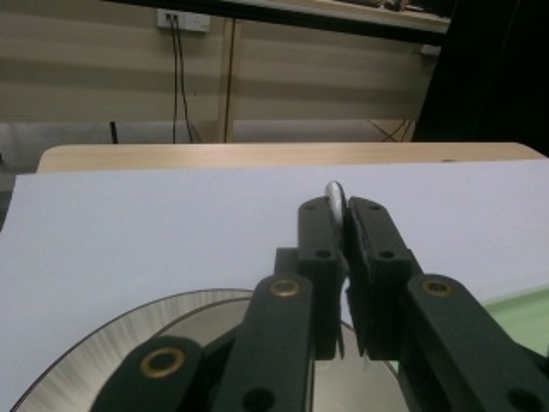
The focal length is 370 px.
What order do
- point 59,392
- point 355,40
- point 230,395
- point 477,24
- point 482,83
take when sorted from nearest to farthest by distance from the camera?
point 230,395 < point 59,392 < point 477,24 < point 482,83 < point 355,40

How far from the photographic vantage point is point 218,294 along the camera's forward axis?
22.9 centimetres

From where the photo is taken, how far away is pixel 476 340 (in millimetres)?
53

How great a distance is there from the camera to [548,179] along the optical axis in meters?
0.52

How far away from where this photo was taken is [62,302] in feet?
0.81

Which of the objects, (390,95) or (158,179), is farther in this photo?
(390,95)

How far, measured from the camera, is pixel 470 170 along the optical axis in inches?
19.82

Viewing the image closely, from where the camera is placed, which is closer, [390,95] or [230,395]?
[230,395]

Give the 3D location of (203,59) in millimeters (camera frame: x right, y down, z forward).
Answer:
(-256, -534, 1376)

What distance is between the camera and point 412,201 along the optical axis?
409mm

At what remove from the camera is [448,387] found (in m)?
0.05

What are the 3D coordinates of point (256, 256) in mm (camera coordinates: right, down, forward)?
(-14, 41, 303)

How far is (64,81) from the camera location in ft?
4.13

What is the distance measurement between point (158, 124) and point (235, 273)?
58.05 inches

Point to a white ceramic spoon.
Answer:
[335, 199]

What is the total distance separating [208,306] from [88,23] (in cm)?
131.2

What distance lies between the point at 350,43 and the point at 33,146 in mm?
1429

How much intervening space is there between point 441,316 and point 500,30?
62.05 inches
